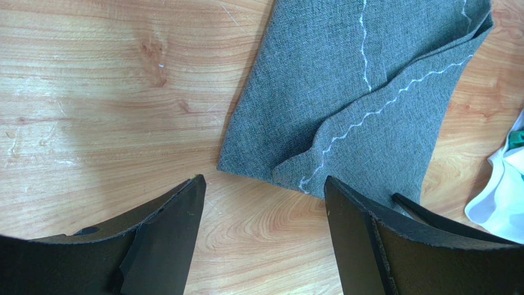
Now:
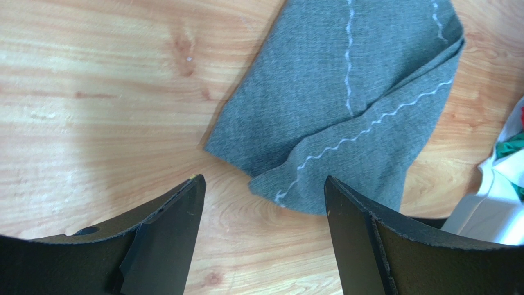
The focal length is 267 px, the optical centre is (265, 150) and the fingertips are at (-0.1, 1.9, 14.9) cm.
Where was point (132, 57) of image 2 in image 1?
[87, 69]
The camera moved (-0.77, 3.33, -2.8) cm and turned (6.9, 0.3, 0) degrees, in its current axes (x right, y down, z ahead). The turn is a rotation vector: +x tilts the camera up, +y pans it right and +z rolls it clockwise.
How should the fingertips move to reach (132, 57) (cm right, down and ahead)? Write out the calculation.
Same point in image 1: (87, 69)
Lens distortion: small
Without the rotation = (87, 69) rotated by (-6.9, -0.3, 0) degrees = (90, 103)
Shift in y = 103 - 57 = 46 px
Pixels from centre = 103 - 150 = -47 px
Depth = (focal length * move down - pixels from centre * move ahead) / shift = (267 * 3.33 - (-47) * (-2.8)) / 46 = (889.11 - 131.6) / 46 = 757.51 / 46 = 16.5 cm
Right of the camera = (x - centre x) * depth / focal length = (132 - 265) * 16.5 / 267 = -8.2 cm
Down from the camera = (y - centre y) * depth / focal length = (57 - 150) * 16.5 / 267 = -5.7 cm
From the fingertips = (right, down, depth) - fingertips = (-8.2, -5.7, 16.5) - (-0.1, 1.9, 14.9) = (-8.1, -7.6, 1.6) cm
Is that point where the fingertips would close? no
